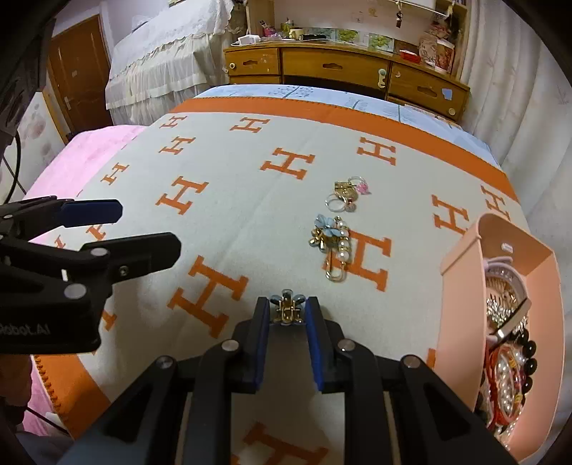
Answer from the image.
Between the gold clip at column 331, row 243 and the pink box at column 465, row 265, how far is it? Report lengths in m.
0.097 m
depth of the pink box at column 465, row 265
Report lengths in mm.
105 mm
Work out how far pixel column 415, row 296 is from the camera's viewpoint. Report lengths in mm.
129 mm
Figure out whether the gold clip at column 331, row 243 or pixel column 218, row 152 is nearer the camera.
The gold clip at column 331, row 243
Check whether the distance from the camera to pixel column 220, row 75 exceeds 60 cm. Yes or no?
Yes
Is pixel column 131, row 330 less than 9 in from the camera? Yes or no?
Yes
